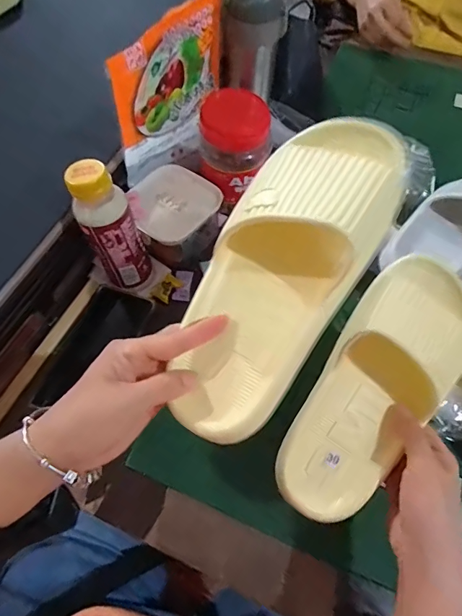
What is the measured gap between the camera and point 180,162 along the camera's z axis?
22.52 inches

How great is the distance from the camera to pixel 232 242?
0.285 meters

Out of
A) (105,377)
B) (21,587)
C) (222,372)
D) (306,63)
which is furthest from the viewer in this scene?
(306,63)

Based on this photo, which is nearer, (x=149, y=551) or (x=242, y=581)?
(x=242, y=581)

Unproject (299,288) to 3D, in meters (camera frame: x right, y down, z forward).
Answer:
(0.048, -0.013, 0.286)

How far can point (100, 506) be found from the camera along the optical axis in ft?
1.332

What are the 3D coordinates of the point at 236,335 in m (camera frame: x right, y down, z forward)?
(0.004, 0.020, 0.292)

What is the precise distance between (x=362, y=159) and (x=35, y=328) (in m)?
0.388

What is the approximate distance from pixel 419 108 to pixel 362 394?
1.937 ft

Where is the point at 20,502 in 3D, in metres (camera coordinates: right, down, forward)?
(-0.139, 0.128, 0.270)

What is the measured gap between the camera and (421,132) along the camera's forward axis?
27.49 inches

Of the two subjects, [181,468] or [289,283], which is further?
[181,468]

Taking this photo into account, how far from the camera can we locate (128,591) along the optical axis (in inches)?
17.31

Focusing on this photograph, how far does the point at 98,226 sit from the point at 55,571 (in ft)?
1.232

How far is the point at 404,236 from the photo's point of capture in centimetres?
51.2

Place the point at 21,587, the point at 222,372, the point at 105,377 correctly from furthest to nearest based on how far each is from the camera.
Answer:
the point at 21,587 → the point at 222,372 → the point at 105,377

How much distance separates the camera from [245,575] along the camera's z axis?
38.3cm

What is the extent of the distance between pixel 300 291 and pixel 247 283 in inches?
1.50

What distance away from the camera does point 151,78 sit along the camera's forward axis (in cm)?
43.4

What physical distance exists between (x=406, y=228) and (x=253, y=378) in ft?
1.156

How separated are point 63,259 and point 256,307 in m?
0.288

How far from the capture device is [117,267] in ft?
1.547
